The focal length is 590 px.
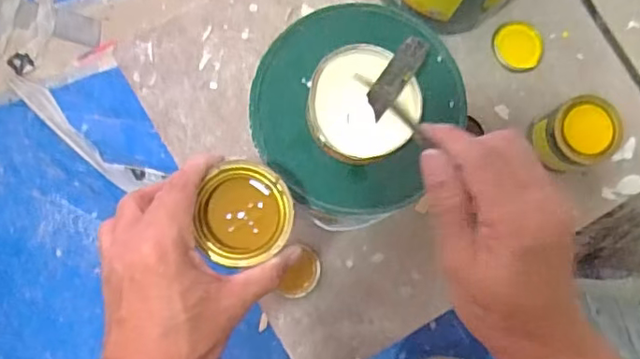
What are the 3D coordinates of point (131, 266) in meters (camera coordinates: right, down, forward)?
(-0.114, 0.053, 0.361)

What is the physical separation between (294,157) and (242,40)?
0.860ft

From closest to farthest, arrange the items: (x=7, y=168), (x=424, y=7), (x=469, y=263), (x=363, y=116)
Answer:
(x=469, y=263) → (x=363, y=116) → (x=424, y=7) → (x=7, y=168)

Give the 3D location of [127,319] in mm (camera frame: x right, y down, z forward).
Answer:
(-116, 84, 358)

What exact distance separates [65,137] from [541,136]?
0.95 meters

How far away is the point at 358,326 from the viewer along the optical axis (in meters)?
0.66

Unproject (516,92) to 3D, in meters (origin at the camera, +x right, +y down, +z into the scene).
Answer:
(0.232, -0.103, 0.699)

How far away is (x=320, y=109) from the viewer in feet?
1.50

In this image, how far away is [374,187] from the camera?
475 mm

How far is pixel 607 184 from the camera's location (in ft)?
2.27

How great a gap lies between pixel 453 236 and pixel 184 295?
0.16 m

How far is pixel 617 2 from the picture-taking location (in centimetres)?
71.8

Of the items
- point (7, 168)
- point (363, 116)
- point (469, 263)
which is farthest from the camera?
point (7, 168)

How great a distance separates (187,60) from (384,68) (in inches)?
12.20

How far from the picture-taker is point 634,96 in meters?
0.70

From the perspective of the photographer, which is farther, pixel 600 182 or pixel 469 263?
pixel 600 182

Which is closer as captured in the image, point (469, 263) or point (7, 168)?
point (469, 263)

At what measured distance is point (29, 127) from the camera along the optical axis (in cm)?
121.8

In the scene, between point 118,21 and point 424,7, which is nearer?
point 424,7

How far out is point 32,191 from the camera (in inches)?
47.56

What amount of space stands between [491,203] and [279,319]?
15.16 inches

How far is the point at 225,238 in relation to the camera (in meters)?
0.42

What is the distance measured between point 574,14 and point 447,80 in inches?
12.67
